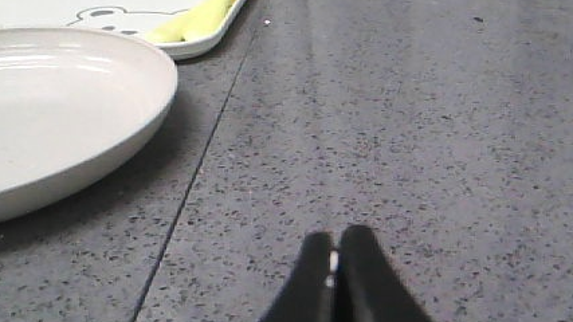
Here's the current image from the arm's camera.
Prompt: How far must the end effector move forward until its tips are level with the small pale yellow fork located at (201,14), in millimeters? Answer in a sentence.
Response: Projected onto the approach axis, the distance from the fingertips to the small pale yellow fork located at (201,14) comes to 375 mm.

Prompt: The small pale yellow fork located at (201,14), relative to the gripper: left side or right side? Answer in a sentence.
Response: From the hand's current position, the small pale yellow fork located at (201,14) is to the left.

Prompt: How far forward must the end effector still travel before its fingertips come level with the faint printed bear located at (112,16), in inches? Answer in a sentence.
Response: The remaining forward travel before the fingers are even with the faint printed bear located at (112,16) is 15.6 in.

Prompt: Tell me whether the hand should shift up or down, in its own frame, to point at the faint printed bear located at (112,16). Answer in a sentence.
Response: In gripper coordinates, the vertical direction toward the faint printed bear located at (112,16) is down.

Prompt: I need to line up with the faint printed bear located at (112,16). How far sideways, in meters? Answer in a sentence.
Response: Taken left-right from the claw, the faint printed bear located at (112,16) is located 0.175 m to the left.

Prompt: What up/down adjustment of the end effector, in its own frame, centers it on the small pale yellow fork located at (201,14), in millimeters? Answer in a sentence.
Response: The up/down offset of the small pale yellow fork located at (201,14) from the tool axis, in gripper coordinates, is 41 mm down.

